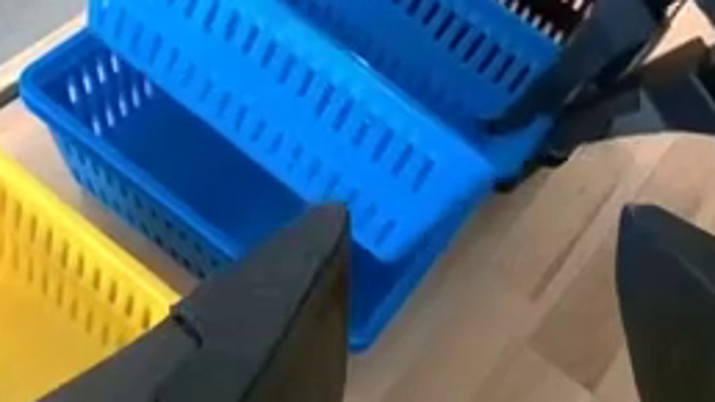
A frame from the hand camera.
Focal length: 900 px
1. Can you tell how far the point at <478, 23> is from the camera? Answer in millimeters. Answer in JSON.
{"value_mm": 401}
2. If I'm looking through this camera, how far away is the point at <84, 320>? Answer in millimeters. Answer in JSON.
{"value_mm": 334}
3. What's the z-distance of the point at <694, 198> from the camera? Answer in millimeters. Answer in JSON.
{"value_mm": 495}
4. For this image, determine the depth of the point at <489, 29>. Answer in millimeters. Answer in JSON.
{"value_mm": 400}
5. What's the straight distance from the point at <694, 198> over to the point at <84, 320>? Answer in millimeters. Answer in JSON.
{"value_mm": 330}
